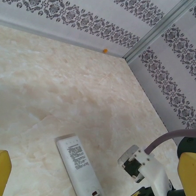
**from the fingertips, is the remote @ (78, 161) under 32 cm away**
yep

